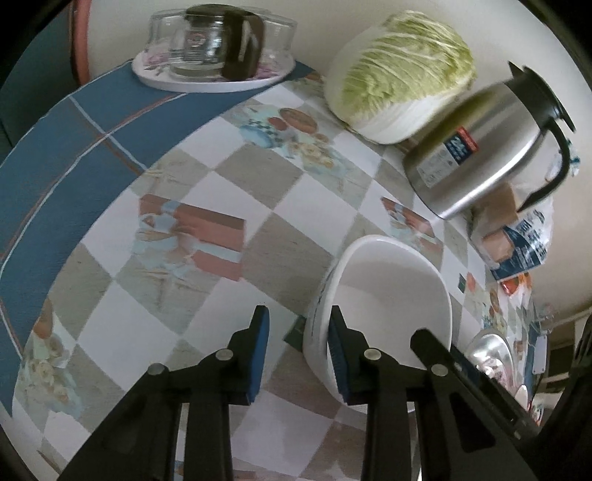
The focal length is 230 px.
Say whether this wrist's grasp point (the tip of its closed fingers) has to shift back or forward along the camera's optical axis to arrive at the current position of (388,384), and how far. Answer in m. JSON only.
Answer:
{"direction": "back", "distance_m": 0.070}

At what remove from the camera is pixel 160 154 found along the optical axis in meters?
0.171

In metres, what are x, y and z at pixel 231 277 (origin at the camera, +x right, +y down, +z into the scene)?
(-0.046, 0.017, 0.160)

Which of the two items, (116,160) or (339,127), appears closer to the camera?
(116,160)

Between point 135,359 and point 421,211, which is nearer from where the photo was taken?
point 135,359

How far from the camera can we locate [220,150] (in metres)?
0.193

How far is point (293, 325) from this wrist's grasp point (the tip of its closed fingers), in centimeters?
3.8

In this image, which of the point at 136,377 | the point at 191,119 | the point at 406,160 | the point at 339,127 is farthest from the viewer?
the point at 406,160

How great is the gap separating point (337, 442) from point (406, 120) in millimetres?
338

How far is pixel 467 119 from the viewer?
0.587ft

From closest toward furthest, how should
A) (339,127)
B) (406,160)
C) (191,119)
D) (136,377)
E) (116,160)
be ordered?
(136,377) < (116,160) < (191,119) < (339,127) < (406,160)

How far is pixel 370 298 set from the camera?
0.605 feet

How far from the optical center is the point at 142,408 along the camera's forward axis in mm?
45

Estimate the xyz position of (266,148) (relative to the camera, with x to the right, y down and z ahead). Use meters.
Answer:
(-0.029, -0.108, 0.213)

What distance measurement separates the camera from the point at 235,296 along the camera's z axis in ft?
0.513

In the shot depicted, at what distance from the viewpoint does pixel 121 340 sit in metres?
0.115

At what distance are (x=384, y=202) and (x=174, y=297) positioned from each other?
235 mm

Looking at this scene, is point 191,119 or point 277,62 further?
point 277,62

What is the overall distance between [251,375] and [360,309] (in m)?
0.133

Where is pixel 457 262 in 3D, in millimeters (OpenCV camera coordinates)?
(235, 12, 266)

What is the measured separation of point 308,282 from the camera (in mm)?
180

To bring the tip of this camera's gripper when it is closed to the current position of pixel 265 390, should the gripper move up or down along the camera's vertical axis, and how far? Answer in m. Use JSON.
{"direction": "down", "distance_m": 0.062}

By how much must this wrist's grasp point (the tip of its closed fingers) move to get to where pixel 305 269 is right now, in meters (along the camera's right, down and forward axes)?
(0.009, -0.022, 0.052)

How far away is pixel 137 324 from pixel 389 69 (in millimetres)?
322

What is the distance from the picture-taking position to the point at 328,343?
0.340ft

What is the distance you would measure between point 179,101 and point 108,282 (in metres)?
0.218

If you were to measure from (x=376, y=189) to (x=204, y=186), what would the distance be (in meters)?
0.189
